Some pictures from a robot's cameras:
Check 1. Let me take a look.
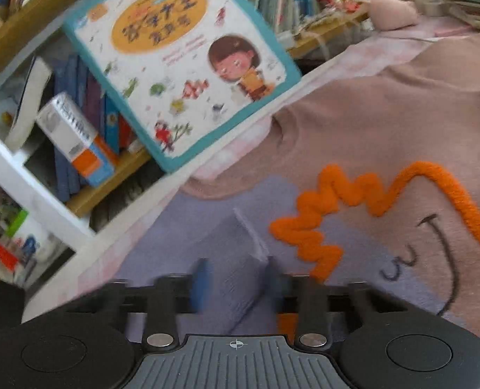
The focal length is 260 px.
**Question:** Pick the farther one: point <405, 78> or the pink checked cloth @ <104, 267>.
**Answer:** the pink checked cloth @ <104, 267>

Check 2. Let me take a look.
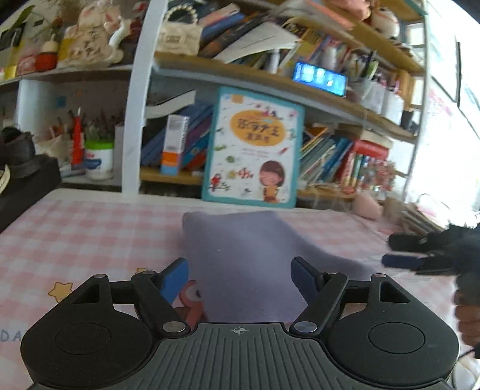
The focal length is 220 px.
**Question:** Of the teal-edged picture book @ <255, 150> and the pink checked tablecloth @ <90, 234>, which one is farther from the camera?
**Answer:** the teal-edged picture book

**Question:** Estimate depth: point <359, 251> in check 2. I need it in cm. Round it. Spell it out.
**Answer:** forty-one centimetres

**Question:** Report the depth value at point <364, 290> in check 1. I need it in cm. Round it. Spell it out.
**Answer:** eight centimetres

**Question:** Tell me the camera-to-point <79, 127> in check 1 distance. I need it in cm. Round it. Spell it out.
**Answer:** thirty centimetres

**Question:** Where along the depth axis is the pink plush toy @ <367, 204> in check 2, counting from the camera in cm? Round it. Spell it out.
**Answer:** sixty-one centimetres

